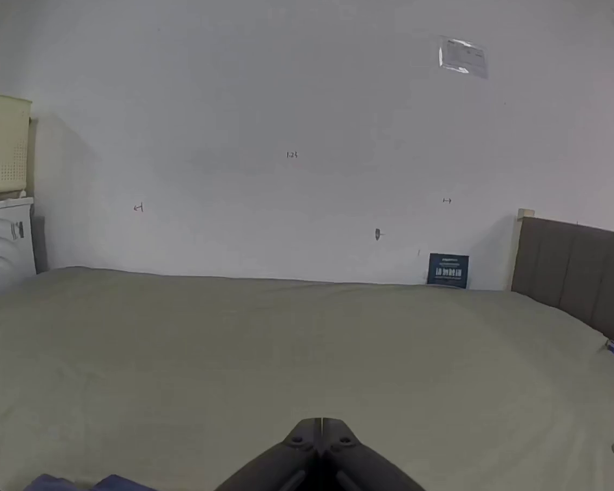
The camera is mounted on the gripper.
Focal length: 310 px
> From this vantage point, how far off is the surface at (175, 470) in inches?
10.2 inches
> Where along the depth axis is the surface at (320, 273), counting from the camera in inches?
46.2 inches
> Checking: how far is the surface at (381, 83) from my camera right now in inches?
41.8 inches
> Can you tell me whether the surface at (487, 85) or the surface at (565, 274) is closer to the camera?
The surface at (565, 274)
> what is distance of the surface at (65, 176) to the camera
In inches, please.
45.4 inches
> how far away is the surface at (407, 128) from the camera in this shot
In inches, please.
42.7 inches
